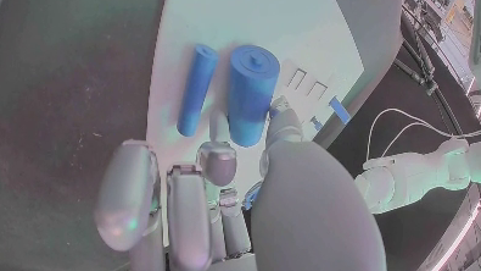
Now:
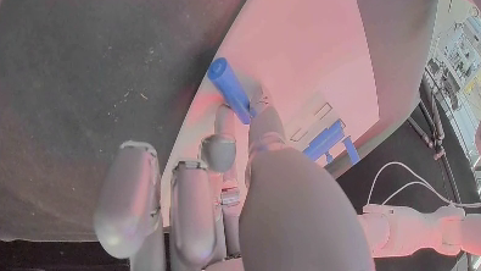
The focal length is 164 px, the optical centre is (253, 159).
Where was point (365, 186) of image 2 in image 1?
[362, 142]
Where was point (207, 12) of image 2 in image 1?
[130, 23]
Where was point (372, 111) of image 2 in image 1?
[354, 64]
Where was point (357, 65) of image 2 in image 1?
[325, 19]
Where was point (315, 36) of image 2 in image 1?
out of view
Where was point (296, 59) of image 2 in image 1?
[249, 33]
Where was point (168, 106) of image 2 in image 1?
[125, 135]
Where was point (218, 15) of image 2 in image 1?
[143, 20]
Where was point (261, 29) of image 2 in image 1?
[195, 16]
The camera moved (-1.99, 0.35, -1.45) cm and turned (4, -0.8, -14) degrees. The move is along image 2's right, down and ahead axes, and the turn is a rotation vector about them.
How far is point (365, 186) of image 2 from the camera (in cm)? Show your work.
Match in image 1: (362, 142)
Lens distortion: too large to triangulate
Depth ≈ 69.6 cm
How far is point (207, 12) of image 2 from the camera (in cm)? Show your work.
Match in image 1: (130, 23)
Lens distortion: too large to triangulate
Depth ≈ 7.7 cm
